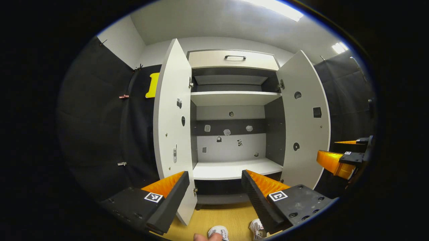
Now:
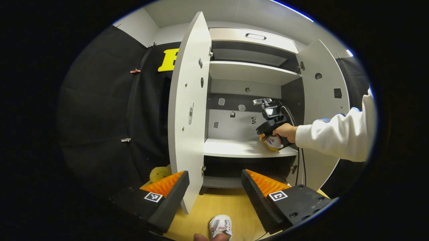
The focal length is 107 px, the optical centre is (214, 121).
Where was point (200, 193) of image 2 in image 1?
[196, 209]
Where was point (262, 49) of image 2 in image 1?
[242, 71]
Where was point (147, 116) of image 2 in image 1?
[139, 142]
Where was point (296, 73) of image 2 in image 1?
[276, 93]
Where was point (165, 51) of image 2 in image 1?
[151, 75]
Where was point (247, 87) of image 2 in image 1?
[231, 111]
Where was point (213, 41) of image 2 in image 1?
[193, 69]
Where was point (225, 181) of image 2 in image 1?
[218, 200]
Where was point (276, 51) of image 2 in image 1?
[255, 71]
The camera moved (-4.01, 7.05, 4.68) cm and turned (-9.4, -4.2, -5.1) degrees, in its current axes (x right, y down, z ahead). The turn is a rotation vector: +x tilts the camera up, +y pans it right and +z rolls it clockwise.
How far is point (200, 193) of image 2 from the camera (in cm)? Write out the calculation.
In image 1: (196, 209)
Lens distortion: too large to triangulate
Depth by eye ≈ 45.4 cm
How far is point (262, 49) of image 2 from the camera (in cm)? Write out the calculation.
In image 1: (242, 71)
Lens distortion: too large to triangulate
Depth by eye ≈ 42.0 cm
